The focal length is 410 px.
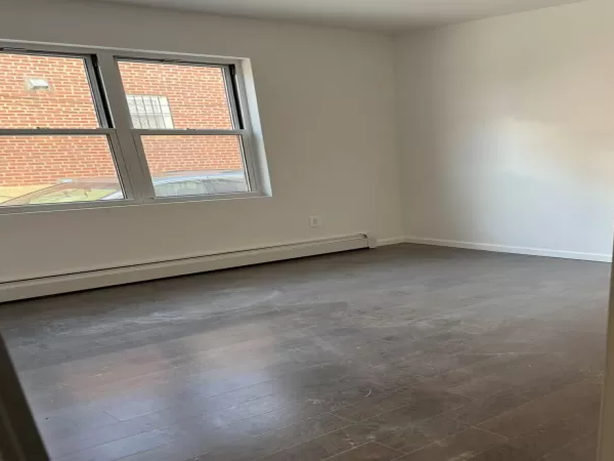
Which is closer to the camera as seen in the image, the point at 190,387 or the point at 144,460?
the point at 144,460

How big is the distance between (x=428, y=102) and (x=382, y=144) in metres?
0.72

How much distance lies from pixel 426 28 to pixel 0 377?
5.17 meters

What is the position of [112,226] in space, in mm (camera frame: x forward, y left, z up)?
(3794, 1821, 34)

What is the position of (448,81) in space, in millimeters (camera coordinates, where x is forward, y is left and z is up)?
(4690, -1608, 1692)

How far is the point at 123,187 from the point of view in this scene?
156 inches

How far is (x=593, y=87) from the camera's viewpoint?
3.74 meters

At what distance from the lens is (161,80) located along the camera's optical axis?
411cm

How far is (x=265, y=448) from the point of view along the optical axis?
4.85 ft

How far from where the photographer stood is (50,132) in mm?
3618

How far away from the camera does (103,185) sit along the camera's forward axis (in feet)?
12.8

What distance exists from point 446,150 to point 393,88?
3.46 feet

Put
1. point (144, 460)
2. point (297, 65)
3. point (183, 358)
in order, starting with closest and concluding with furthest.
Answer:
1. point (144, 460)
2. point (183, 358)
3. point (297, 65)

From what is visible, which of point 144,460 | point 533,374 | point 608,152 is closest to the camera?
point 144,460

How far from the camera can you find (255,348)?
7.69 feet

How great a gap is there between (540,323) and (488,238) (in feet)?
7.67

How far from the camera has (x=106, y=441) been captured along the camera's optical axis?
1567mm

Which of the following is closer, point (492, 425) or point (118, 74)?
point (492, 425)

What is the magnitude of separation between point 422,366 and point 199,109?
3.50m

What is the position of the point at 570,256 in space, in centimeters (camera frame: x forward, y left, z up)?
(409, -259, -26)

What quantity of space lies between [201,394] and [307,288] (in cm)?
175

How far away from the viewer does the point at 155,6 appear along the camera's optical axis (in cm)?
373

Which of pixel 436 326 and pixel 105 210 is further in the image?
pixel 105 210
